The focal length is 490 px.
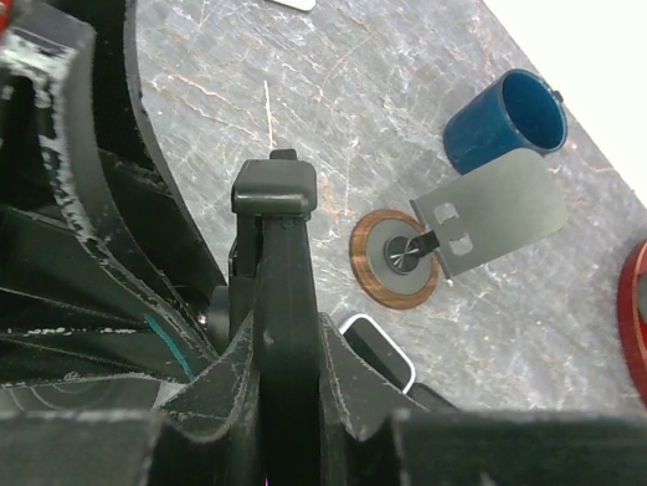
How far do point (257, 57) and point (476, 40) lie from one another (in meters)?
0.306

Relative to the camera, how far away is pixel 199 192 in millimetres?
380

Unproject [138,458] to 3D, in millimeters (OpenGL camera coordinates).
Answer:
(-13, -15, -34)

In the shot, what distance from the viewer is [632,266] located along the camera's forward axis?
58.2 centimetres

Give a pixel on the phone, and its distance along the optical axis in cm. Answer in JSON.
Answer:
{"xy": [379, 351], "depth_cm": 39.7}

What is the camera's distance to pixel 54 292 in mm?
122

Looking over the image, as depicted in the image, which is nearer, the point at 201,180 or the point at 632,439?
the point at 632,439

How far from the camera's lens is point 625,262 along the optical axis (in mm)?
604

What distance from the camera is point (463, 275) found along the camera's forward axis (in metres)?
0.480

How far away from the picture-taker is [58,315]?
12.8 centimetres

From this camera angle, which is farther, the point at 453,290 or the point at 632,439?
the point at 453,290

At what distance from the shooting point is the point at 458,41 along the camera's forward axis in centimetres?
59.3

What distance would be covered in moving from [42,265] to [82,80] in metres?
0.054

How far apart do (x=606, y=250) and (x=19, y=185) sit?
2.105 feet

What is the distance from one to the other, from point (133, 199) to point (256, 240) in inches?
1.80

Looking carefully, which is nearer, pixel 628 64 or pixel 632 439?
pixel 632 439

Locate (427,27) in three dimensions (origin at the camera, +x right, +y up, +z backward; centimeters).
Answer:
(12.1, 25.0, -57.5)

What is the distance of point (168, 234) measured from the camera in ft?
0.545
